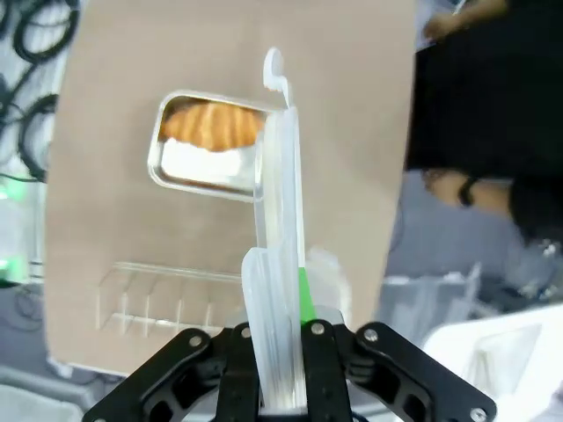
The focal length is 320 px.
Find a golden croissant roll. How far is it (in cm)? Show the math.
Location: (214, 127)
Endpoints: (207, 149), (216, 103)
Size in the image = √((216 − 207)² + (149 − 103)²) = 47 px
True size ≈ 6.3 cm
Distance from the camera = focal length × true size / size in the image = 320 × 6.3 / 47 = 42.9 cm
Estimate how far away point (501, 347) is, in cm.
69.2
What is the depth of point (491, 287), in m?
1.71
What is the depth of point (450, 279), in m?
1.61
